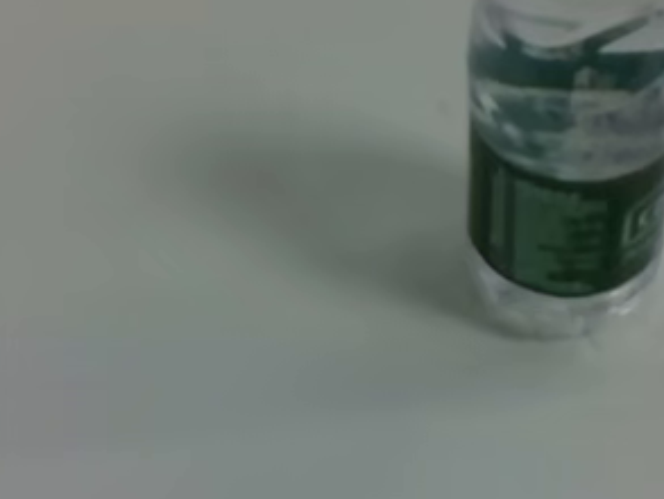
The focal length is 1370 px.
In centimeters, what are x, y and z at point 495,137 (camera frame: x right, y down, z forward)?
(4.4, -3.0, 36.8)

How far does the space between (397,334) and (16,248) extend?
135 millimetres

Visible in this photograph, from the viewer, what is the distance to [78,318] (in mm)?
451

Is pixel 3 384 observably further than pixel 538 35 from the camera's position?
Yes

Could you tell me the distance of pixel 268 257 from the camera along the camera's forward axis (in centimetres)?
46.3

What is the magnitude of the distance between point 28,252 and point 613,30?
22.8 cm

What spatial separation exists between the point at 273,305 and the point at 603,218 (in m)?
0.120

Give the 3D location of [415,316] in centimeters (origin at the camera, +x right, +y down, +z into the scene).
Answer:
(2.7, 2.2, 44.3)

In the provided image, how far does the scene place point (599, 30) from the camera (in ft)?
1.081

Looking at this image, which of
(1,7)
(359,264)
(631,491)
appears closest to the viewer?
(631,491)

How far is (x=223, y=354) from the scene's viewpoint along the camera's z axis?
438 mm

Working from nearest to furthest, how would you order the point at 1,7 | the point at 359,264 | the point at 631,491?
the point at 631,491 < the point at 359,264 < the point at 1,7

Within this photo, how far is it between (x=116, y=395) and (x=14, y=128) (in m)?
0.130

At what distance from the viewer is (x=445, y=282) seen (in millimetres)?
451

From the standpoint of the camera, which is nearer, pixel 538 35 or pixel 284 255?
pixel 538 35

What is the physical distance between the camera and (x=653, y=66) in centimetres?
33.9

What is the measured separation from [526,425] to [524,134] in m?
0.099

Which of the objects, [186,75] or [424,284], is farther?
[186,75]

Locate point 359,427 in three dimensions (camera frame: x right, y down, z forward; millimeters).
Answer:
(8, 54, 417)

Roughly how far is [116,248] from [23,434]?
7.6 cm

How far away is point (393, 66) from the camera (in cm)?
51.9

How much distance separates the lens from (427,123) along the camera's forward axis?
1.636 feet

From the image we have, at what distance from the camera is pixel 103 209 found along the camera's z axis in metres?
0.481
